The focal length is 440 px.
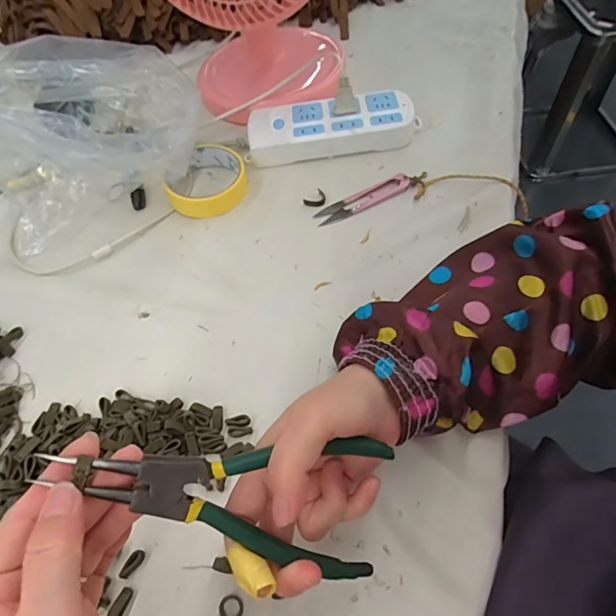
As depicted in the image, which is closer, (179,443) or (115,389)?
(179,443)

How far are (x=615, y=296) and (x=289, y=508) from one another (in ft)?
0.816

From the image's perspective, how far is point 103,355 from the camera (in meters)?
0.381

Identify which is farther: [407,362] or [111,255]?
[111,255]

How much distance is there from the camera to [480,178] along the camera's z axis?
0.442m

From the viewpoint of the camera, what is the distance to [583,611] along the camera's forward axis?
0.764ft

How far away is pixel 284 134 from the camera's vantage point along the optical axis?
0.491m

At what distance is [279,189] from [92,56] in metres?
0.206

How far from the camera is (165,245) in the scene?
449mm

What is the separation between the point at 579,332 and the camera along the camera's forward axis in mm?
301

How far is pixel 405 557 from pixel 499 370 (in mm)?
131

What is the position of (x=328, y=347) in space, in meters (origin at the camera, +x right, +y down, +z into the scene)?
(0.017, 0.033, 0.366)

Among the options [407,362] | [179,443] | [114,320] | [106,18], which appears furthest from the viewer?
[106,18]

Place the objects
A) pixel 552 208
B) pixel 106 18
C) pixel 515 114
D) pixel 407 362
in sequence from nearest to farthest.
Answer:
pixel 407 362, pixel 515 114, pixel 106 18, pixel 552 208

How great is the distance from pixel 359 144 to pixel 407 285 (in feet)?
0.616

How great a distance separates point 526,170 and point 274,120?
4.003 feet

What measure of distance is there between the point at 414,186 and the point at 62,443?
15.25 inches

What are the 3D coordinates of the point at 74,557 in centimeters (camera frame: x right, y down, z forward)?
(-9.3, 9.9, 17.6)

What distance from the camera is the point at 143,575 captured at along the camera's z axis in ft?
0.949

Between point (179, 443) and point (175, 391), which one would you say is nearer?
point (179, 443)

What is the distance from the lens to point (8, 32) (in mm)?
693

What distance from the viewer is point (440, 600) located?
261 millimetres

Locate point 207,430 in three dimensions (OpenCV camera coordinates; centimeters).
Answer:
(-7.6, 9.2, 33.2)
